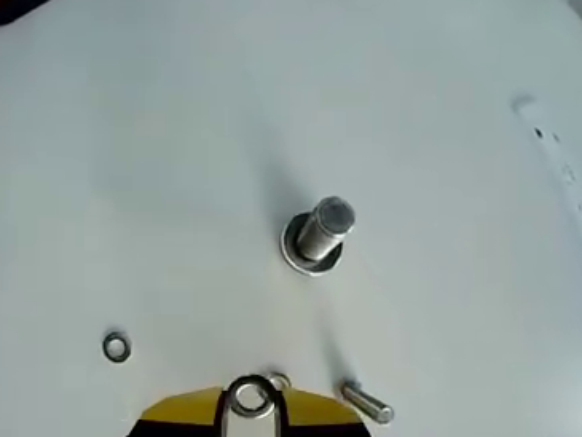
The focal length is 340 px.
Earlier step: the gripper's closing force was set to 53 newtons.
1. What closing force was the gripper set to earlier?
The closing force was set to 53 newtons.
2. What's the 3D distance the point at (125, 110) to the large bolt at (318, 233)? Answer in mm.
Somewhere around 180 millimeters.
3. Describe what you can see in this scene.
A few small metal parts are spread out on a pale, smooth surface, with a thick bolt-like piece standing upright near the middle. There are small rings and a metal pin towards the bottom, and a white strip with dark holes on the right. Yellow and black gripper fingers reach in from the bottom edge.
4. Which of the point at (0, 102) or the large bolt at (318, 233) is the shorter distance from the camera?
The large bolt at (318, 233) is nearer the lens.
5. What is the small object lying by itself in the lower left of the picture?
A small metal ring
6. Estimate how far from the lens the point at (246, 139) is. Answer in mm.
Roughly 231 millimeters from the viewpoint.
7. So how much further back is the point at (125, 110) than the point at (255, 366), then? Answer in mm.
Around 42 millimeters, I think.
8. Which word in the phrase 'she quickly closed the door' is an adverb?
The adverb is 'quickly', because it tells how she closed the door.
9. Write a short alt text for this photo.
Yellow and black gripper fingers near small metal parts on a pale surface.
